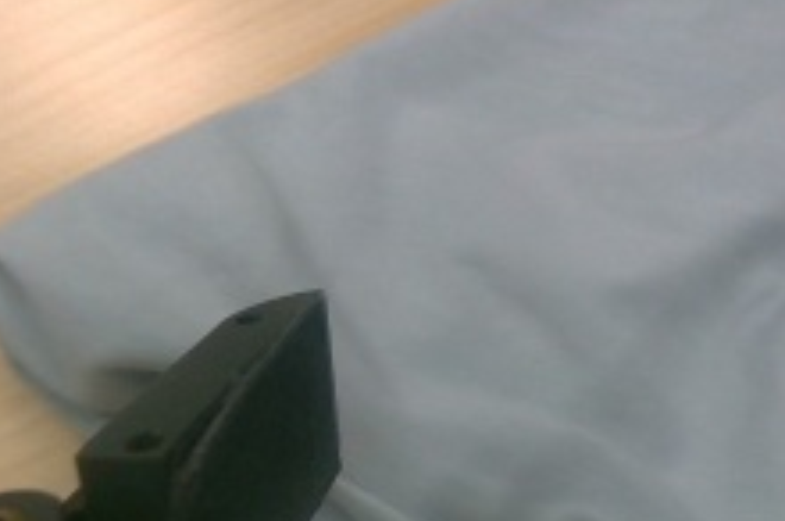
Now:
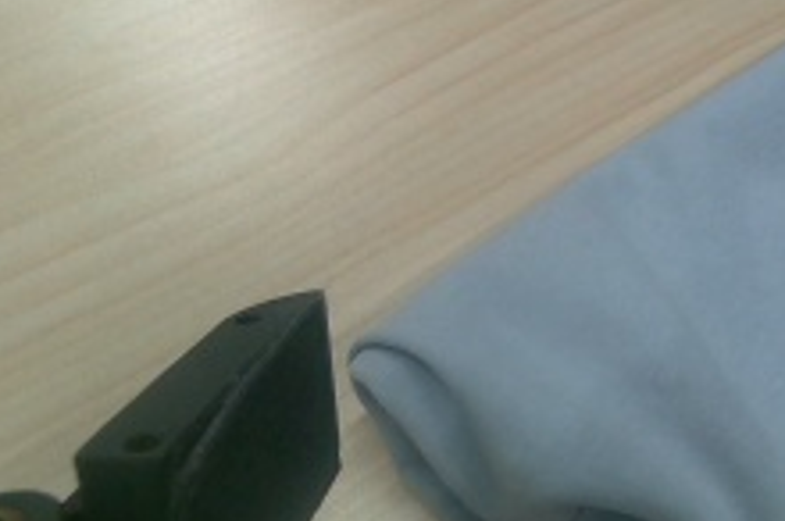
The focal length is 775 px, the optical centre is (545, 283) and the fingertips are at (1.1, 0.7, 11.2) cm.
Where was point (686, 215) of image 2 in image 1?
[329, 137]
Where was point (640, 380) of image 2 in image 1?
[212, 265]
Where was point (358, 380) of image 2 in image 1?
out of view
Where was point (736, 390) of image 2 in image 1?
[324, 274]
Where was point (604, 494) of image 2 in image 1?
[138, 354]
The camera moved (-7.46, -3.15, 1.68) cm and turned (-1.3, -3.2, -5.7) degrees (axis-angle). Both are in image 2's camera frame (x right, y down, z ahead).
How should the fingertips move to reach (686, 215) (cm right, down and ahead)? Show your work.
In image 1: (329, 137)
Lens distortion: small
Corrected for the turn = (329, 137) rotated by (1.3, 3.2, 5.7) degrees = (390, 102)
Disparity in x = 390 - 686 = -296 px
Pixels from centre = 390 - 545 = -155 px
Depth = (focal length * move right - pixels from centre * move ahead) / disparity = (775 * (-7.46) - (-155) * 1.68) / (-296) = (-5781.5 - (-260.4)) / (-296) = -5521.1 / (-296) = 18.7 cm
Right of the camera = (x - centre x) * depth / focal length = (686 - 545) * 18.7 / 775 = 3.4 cm
Down from the camera = (y - centre y) * depth / focal length = (215 - 283) * 18.7 / 775 = -1.6 cm
Offset = (right, down, depth) - fingertips = (3.4, -1.6, 18.7) - (1.1, 0.7, 11.2) = (2.3, -2.3, 7.5) cm
Is that point where the fingertips would close? no
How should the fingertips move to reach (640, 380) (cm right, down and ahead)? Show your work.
In image 1: (212, 265)
Lens distortion: small
Corrected for the turn = (212, 265) rotated by (1.3, 3.2, 5.7) degrees = (266, 218)
Disparity in x = 266 - 640 = -374 px
Pixels from centre = 266 - 545 = -279 px
Depth = (focal length * move right - pixels from centre * move ahead) / disparity = (775 * (-7.46) - (-279) * 1.68) / (-374) = (-5781.5 - (-468.72)) / (-374) = -5312.78 / (-374) = 14.2 cm
Right of the camera = (x - centre x) * depth / focal length = (640 - 545) * 14.2 / 775 = 1.7 cm
Down from the camera = (y - centre y) * depth / focal length = (380 - 283) * 14.2 / 775 = 1.8 cm
Offset = (right, down, depth) - fingertips = (1.7, 1.8, 14.2) - (1.1, 0.7, 11.2) = (0.6, 1.1, 3.0) cm
Is that point where the fingertips would close? no
